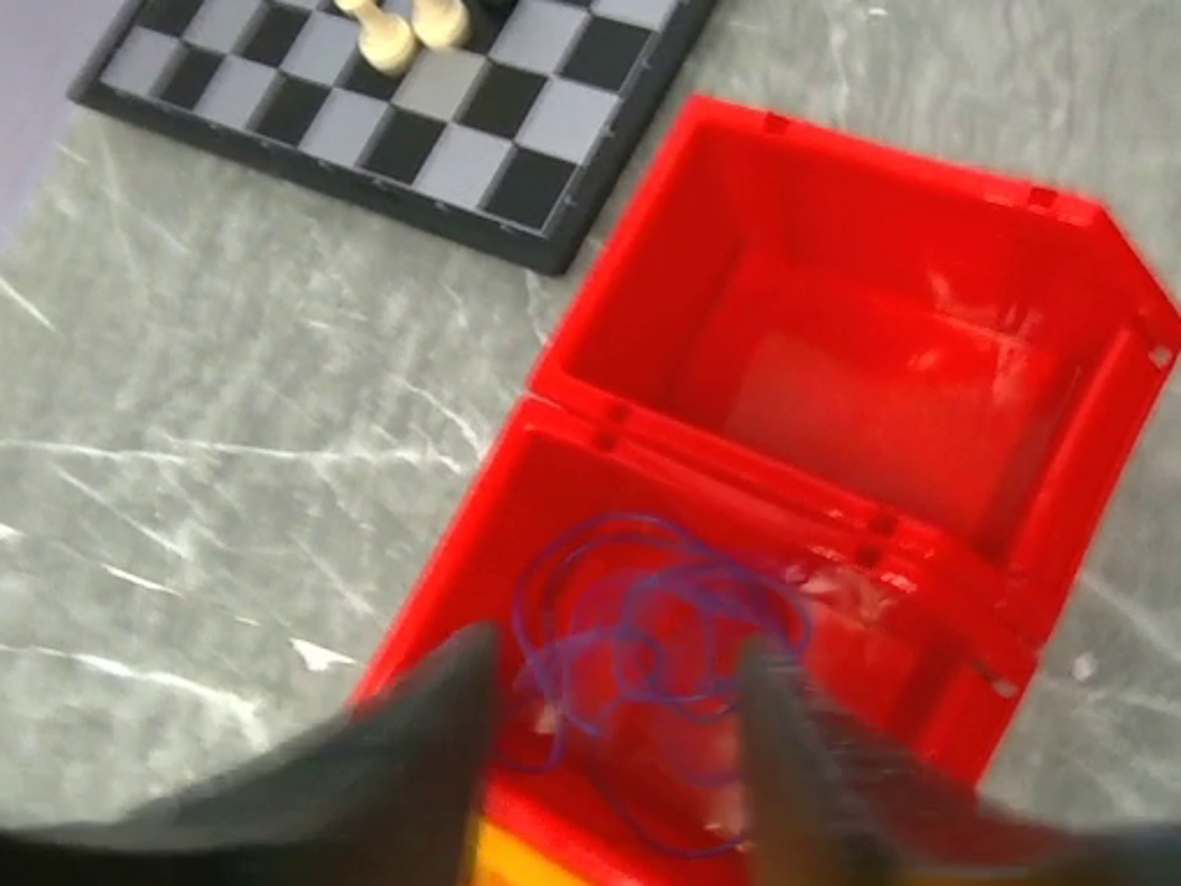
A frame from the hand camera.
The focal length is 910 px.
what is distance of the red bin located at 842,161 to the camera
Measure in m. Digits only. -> 0.292
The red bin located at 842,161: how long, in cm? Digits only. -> 17.9
